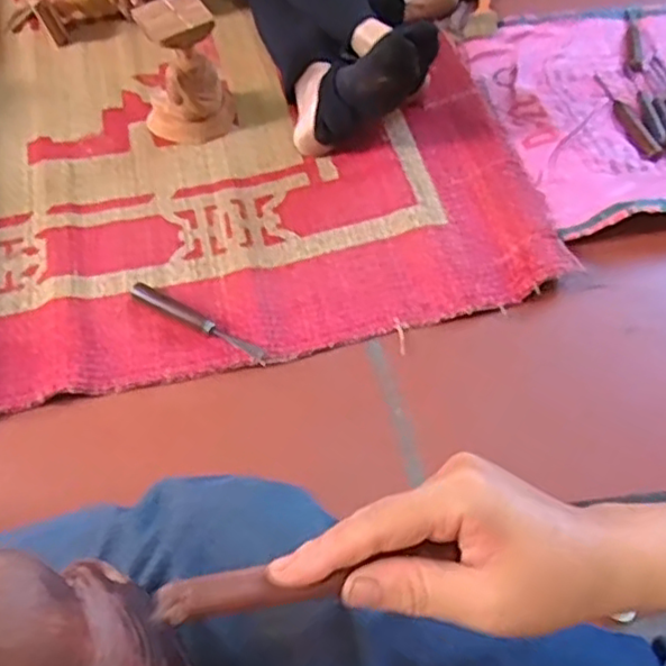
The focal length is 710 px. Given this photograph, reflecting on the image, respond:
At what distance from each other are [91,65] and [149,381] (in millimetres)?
572

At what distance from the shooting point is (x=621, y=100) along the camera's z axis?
3.262ft

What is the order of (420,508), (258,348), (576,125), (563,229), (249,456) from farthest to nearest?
(576,125), (563,229), (258,348), (249,456), (420,508)

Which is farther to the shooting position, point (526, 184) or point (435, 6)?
point (435, 6)

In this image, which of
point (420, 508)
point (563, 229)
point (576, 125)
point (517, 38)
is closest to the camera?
point (420, 508)

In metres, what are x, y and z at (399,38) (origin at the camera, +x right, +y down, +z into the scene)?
(0.073, -0.324, 0.779)

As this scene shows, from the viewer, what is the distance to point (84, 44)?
42.34 inches

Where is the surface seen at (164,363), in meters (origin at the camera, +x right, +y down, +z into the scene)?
(-0.178, 0.032, 0.750)

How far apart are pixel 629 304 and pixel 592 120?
28.9cm

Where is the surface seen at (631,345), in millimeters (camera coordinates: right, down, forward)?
(331, 14, 792)

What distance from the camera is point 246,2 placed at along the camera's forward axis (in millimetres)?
1102

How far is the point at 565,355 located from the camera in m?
0.791

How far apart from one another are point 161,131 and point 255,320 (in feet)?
1.132

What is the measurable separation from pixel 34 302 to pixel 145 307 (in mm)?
129

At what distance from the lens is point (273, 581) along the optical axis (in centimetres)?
27.8

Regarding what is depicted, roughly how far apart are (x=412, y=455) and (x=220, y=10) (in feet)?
2.620

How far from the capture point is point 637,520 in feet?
1.033

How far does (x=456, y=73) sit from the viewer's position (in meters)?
1.006

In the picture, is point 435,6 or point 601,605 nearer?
point 601,605

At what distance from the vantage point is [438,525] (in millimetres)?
284

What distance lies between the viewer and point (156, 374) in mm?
744

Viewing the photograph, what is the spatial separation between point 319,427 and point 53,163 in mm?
525

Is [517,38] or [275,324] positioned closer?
[275,324]
